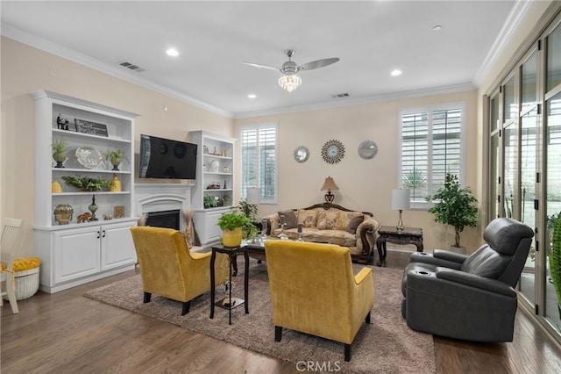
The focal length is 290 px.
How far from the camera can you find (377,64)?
178 inches

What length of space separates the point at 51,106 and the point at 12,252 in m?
1.83

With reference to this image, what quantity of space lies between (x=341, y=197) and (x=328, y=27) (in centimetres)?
375

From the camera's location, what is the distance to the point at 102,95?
4621 mm

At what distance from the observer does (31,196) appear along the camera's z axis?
3.78m

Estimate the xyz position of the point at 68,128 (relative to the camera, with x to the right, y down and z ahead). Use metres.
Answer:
(-2.96, -0.82, 4.04)

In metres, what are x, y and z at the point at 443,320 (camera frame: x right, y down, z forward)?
(1.46, 1.19, 2.58)

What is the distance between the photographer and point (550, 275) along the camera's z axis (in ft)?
8.77

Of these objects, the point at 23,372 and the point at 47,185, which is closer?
the point at 23,372

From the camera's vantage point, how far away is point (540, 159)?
278 centimetres

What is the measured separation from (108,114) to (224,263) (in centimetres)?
294

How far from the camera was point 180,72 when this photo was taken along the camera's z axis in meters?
4.90

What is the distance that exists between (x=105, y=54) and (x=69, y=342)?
378 centimetres

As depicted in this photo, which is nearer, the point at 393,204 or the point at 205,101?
the point at 393,204

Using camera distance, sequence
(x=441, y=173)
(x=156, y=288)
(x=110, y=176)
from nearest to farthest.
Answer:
(x=156, y=288)
(x=110, y=176)
(x=441, y=173)

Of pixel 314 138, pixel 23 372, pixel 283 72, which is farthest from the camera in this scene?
pixel 314 138

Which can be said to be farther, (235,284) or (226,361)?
(235,284)

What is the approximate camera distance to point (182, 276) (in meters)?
2.99

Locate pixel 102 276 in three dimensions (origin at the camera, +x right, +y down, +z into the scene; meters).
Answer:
(-2.59, 1.30, 4.21)

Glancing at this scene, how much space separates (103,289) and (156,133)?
3000mm

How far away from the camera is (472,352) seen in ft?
7.89

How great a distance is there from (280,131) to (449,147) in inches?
144

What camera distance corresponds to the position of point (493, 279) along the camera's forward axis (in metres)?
2.55
